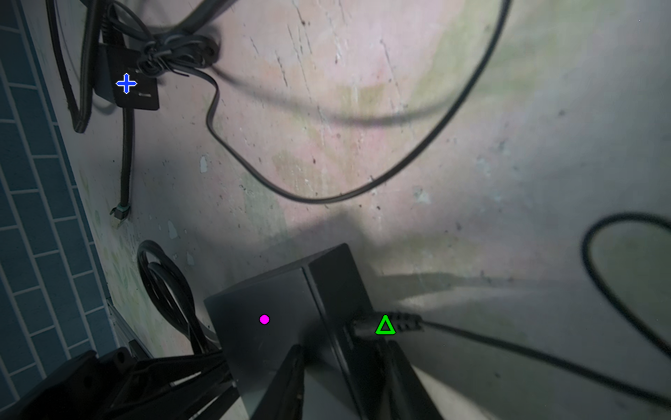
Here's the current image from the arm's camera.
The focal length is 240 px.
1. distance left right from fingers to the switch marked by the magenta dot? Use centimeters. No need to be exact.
Left: 3 centimeters
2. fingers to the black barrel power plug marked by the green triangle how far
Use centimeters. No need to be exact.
About 3 centimeters
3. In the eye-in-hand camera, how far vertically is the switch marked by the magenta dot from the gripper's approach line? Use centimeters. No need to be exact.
Up: 1 centimeter
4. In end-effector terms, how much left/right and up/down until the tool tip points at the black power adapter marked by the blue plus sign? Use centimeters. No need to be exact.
Left: 14 centimeters / up: 9 centimeters
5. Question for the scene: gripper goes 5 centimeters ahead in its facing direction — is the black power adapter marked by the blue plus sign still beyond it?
Yes
